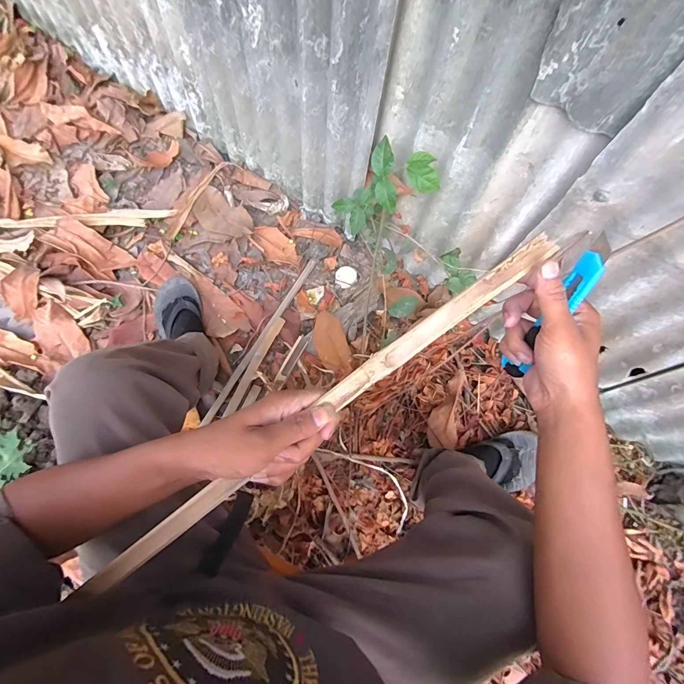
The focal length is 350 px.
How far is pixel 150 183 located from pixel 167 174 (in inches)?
2.18

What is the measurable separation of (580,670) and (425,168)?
26.48 inches

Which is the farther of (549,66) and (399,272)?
(399,272)

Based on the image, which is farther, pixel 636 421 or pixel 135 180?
pixel 135 180

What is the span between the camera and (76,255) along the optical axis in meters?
0.914

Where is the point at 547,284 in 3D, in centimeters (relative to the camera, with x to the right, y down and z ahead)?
(16.6, -4.6, 28.5)

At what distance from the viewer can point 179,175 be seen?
1050mm

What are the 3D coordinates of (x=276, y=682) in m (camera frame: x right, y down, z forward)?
(-0.055, 0.285, 0.294)

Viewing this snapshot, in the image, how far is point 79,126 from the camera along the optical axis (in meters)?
1.073

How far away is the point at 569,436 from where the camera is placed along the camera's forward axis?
0.293m

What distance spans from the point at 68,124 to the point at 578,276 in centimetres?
142.0

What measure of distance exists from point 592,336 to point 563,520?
156 mm

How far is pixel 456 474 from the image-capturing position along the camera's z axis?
609 millimetres

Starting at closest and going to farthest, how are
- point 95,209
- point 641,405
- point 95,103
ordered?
point 641,405
point 95,209
point 95,103

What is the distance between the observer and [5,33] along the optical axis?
3.966 ft

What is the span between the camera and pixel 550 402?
0.307m

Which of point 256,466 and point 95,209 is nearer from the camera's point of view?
point 256,466

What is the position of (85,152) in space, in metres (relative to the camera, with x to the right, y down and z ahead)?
(-0.785, -0.580, 1.078)

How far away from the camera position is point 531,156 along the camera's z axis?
0.579 m

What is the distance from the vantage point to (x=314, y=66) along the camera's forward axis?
2.132 ft

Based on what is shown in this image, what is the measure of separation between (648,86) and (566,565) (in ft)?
1.791

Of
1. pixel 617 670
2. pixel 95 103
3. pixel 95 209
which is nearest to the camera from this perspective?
pixel 617 670

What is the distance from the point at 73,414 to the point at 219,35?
805 mm
